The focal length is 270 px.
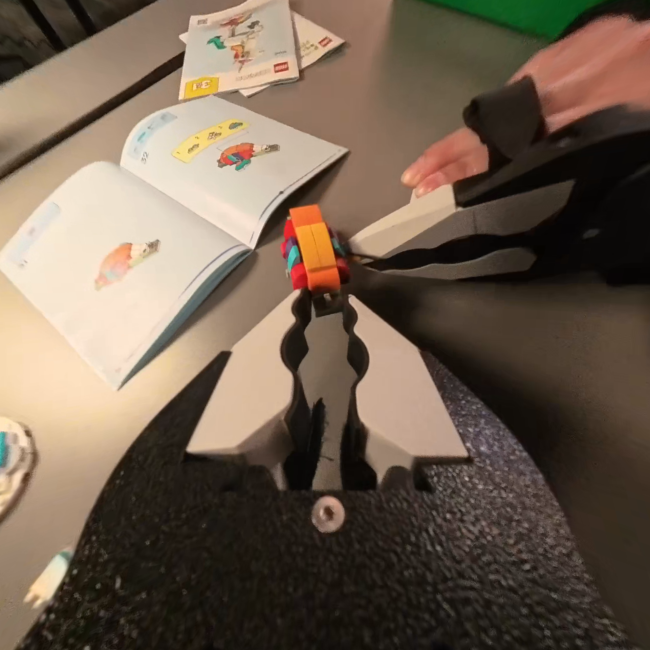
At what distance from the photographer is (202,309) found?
0.611ft

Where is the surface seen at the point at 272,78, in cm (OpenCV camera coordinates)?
(-5.3, -25.2, 27.8)

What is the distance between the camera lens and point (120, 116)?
0.931ft

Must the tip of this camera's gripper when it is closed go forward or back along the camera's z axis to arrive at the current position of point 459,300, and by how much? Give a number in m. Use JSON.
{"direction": "forward", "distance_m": 0.019}

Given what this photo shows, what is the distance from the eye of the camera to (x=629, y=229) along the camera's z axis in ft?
0.390

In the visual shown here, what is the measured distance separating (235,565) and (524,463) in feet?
0.206

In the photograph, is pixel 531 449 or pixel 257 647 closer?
pixel 257 647

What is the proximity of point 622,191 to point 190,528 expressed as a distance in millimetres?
169

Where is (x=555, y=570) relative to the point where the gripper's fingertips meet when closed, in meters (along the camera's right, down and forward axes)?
(0.039, 0.057, -0.106)

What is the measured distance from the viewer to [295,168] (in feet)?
0.713

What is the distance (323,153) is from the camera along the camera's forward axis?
22.9cm

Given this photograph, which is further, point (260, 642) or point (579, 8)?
point (579, 8)

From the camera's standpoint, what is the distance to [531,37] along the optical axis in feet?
0.890

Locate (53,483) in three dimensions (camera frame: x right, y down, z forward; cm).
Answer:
(-15.2, 8.9, 15.3)

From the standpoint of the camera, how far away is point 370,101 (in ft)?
0.840

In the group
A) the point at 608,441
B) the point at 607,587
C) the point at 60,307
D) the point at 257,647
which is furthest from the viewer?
the point at 60,307

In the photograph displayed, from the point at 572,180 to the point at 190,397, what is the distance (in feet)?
0.503

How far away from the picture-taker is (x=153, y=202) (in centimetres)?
21.6

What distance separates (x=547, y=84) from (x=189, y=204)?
0.233 meters

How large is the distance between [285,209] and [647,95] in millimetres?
189

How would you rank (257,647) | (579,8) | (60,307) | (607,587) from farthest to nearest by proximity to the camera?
(579,8) > (60,307) > (607,587) > (257,647)

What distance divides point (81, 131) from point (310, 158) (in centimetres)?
25.2

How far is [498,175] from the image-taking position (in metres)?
0.107

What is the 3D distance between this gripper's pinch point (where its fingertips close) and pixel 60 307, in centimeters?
19.3

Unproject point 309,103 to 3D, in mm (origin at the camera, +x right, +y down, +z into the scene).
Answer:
(-15, -213, 263)

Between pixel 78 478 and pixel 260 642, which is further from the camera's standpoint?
pixel 78 478

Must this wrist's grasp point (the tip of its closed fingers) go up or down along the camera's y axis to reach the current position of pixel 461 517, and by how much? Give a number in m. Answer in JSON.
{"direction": "down", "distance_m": 0.050}
